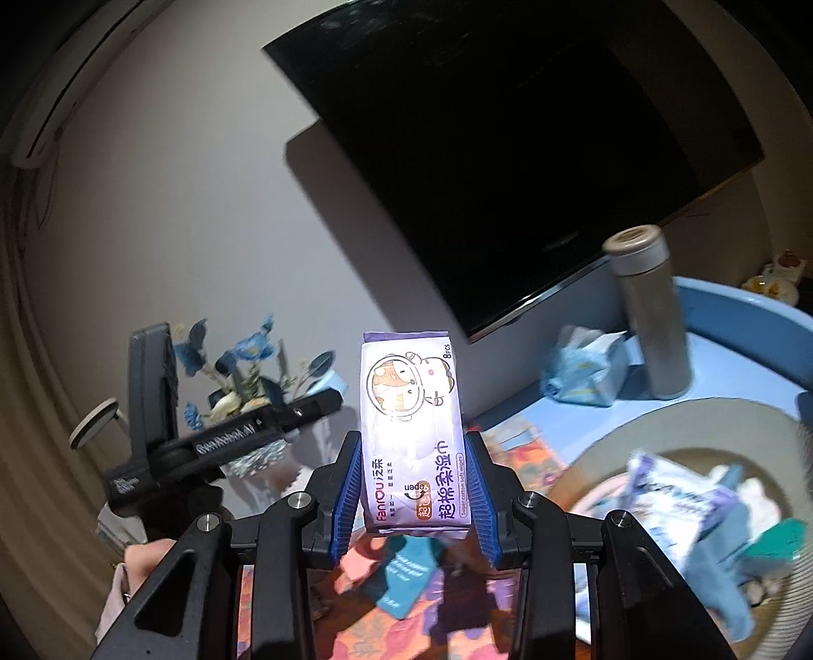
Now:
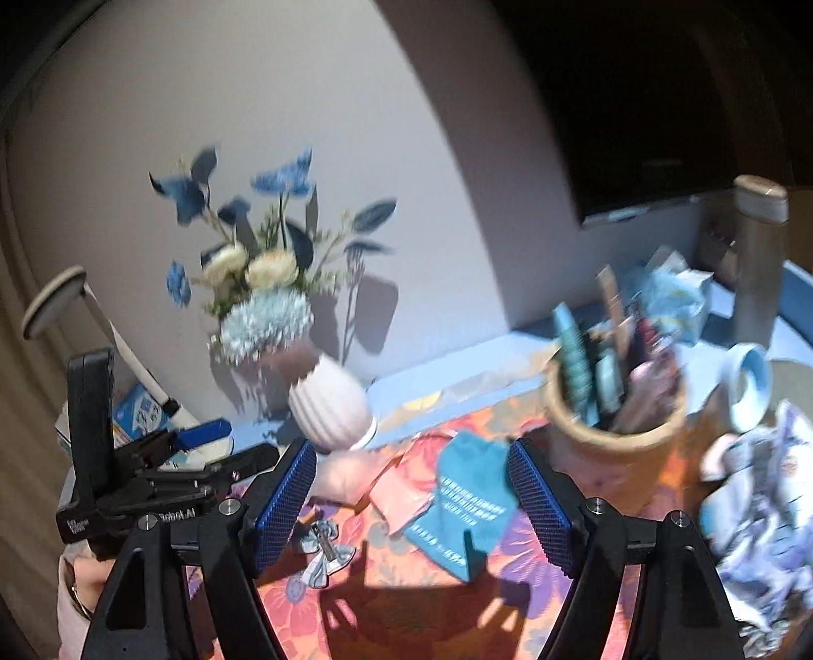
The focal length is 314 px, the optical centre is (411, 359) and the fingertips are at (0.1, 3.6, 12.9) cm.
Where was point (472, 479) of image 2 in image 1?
[409, 549]
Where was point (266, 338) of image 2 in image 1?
[257, 459]
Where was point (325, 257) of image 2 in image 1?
[294, 395]
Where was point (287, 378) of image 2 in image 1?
[278, 488]
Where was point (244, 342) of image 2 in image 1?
[244, 462]
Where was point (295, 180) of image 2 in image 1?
[261, 345]
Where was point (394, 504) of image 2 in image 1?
[355, 569]
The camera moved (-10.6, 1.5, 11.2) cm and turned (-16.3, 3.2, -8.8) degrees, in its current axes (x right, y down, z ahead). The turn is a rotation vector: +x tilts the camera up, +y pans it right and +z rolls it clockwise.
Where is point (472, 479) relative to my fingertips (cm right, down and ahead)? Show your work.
Match in image 1: (409, 549)
Lens distortion: too large to triangulate
Estimated depth: about 26.5 cm
Right of the camera: about 5.6 cm
Down from the camera: about 10.9 cm
Offset = (right, down, depth) - fingertips = (5.6, 10.9, 26.5) - (0.1, 3.6, 12.9) = (5.5, 7.3, 13.6) cm
Would the fingertips close on that exact spot? no
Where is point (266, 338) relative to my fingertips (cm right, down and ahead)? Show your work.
Match in image 1: (257, 459)
Lens distortion: too large to triangulate
Estimated depth: about 27.0 cm
Right of the camera: about -13.5 cm
Down from the camera: about -1.9 cm
Offset = (right, down, depth) - fingertips = (-13.5, -1.9, 27.0) - (0.1, 3.6, 12.9) = (-13.6, -5.5, 14.1) cm
Would the fingertips close on that exact spot? no
